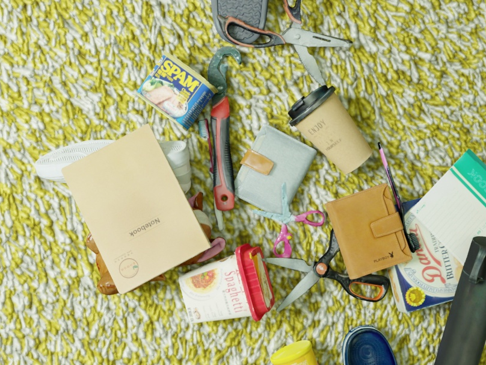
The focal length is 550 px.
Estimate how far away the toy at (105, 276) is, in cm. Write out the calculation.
Edges: (97, 288), (225, 239)
Actual size across the line of sight: about 21.2 cm
Size in the image = sqrt((225 - 97)^2 + (288 - 239)^2) = 137 px
Distance from the camera = focal length * actual size / size in the image = 550 * 21.2 / 137 = 85.1 cm
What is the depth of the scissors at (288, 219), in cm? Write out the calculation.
Edges: (320, 210), (275, 256)
Actual size across the line of sight: about 10.5 cm
Size in the image = sqrt((320 - 275)^2 + (256 - 210)^2) = 64 px
Distance from the camera = focal length * actual size / size in the image = 550 * 10.5 / 64 = 90.2 cm
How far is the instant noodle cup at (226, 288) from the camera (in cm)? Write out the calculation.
Edges: (179, 283), (271, 283)
Actual size across the line of sight: about 14.5 cm
Size in the image = 271 - 179 = 92 px
Distance from the camera = focal length * actual size / size in the image = 550 * 14.5 / 92 = 86.7 cm
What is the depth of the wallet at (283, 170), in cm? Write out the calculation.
Edges: (290, 136), (254, 206)
Actual size across the line of sight: about 12.9 cm
Size in the image = sqrt((290 - 254)^2 + (206 - 136)^2) = 79 px
Distance from the camera = focal length * actual size / size in the image = 550 * 12.9 / 79 = 89.8 cm
